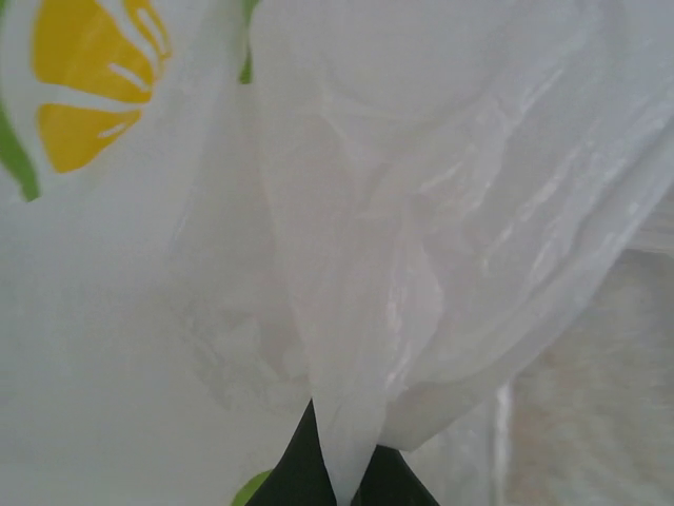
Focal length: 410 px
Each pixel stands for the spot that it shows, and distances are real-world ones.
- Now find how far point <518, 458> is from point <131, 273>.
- 236 millimeters
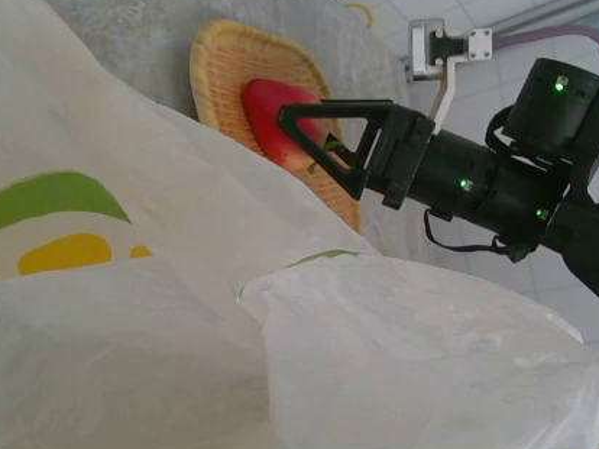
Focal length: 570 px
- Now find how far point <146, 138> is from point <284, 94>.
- 170 millimeters
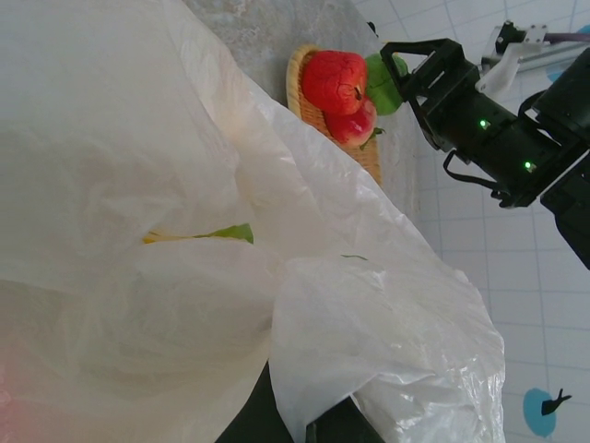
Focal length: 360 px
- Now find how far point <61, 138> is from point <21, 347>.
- 110 millimeters
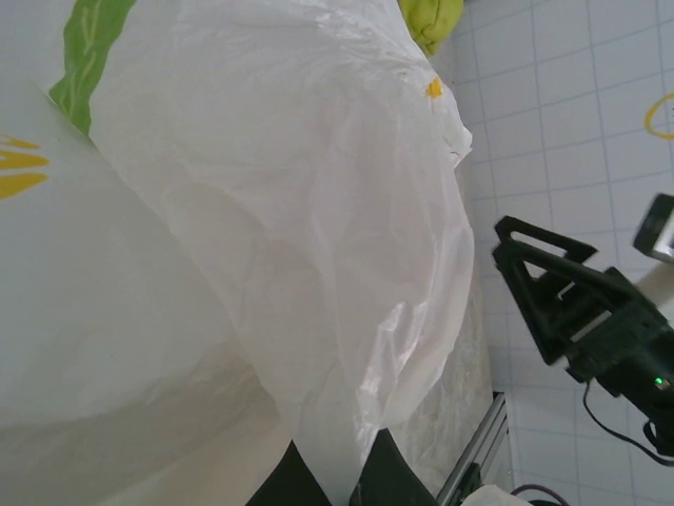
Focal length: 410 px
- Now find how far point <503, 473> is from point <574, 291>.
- 625 millimeters
